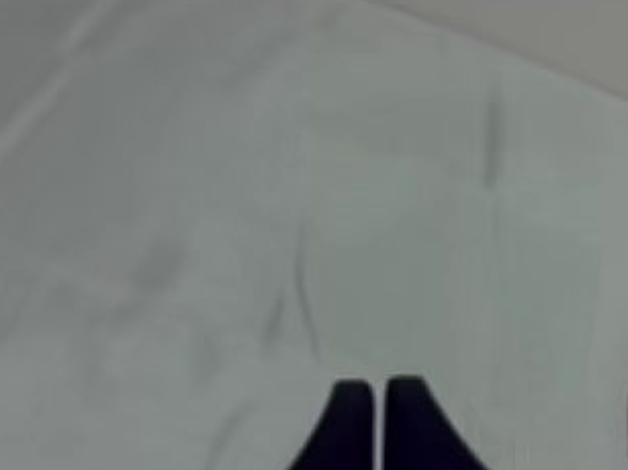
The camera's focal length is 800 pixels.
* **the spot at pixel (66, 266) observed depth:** 0.374 meters
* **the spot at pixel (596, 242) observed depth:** 0.479 meters
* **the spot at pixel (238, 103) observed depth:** 0.500 meters
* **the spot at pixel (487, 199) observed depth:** 0.485 meters
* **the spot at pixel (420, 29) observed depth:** 0.637 meters
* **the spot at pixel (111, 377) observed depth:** 0.333 meters
